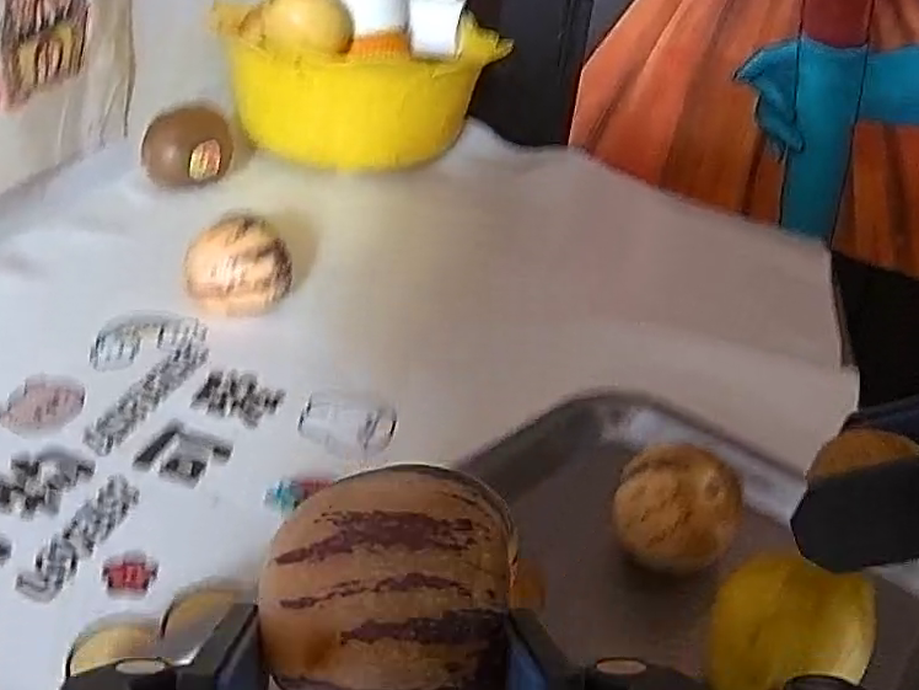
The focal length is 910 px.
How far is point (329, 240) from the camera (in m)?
0.543
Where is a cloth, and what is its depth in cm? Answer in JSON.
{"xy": [536, 262], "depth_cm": 55.2}
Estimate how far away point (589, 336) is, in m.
0.479
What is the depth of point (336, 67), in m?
0.548
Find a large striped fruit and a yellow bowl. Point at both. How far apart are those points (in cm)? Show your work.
Large striped fruit: pixel (391, 619), depth ≈ 13.2 cm
Yellow bowl: pixel (354, 102), depth ≈ 57.5 cm
Gap in the image plane ≈ 23.2 cm
Depth gap = 57.5 - 13.2 = 44.3 cm
Total distance = √(gap in the image plane² + depth gap²) = √(23.2² + 44.3²) = 50.0 cm
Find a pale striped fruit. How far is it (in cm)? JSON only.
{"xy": [680, 525], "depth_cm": 30.9}
